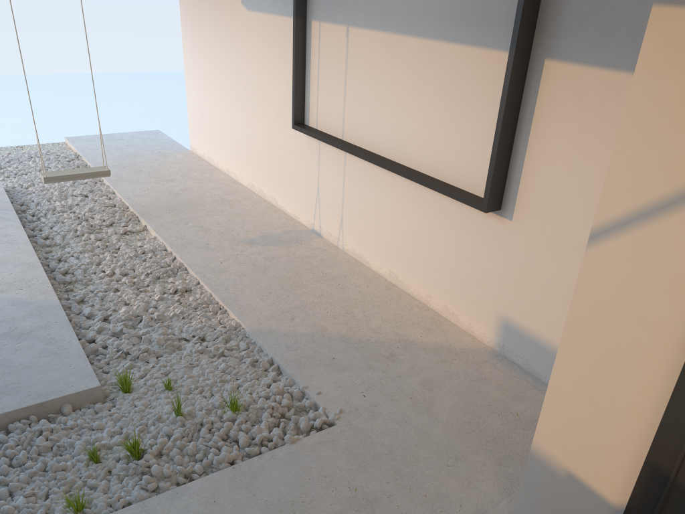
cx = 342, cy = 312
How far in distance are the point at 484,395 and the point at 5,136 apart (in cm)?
929

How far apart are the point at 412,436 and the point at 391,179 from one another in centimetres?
172

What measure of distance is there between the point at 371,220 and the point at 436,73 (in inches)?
42.8

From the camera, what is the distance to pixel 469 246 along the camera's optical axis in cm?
320

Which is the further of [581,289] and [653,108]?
[581,289]

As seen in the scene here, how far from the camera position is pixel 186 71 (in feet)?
19.8

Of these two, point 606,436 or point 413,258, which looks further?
point 413,258

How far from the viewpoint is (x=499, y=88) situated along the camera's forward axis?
277 cm

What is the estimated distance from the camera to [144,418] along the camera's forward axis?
2632 millimetres

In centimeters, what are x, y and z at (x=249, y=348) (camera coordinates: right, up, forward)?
(-51, -19, 321)

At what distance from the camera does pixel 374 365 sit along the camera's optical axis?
304 centimetres

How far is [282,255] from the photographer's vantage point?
4.16 metres

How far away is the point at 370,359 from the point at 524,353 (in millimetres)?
797

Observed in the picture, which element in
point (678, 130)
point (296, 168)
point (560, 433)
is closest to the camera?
point (678, 130)

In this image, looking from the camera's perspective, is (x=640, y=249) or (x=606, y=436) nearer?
(x=640, y=249)

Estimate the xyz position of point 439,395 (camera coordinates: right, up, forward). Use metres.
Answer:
(0.47, -0.40, 2.84)

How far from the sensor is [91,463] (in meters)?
2.37

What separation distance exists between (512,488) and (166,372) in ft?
5.60

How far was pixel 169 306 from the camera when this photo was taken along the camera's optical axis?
3.51 m

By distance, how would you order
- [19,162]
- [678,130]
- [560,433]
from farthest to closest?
1. [19,162]
2. [560,433]
3. [678,130]

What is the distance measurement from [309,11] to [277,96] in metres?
0.79

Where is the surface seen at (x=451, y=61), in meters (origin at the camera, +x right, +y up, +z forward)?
(0.55, 1.27, 2.97)

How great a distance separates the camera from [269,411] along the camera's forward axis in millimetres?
2652
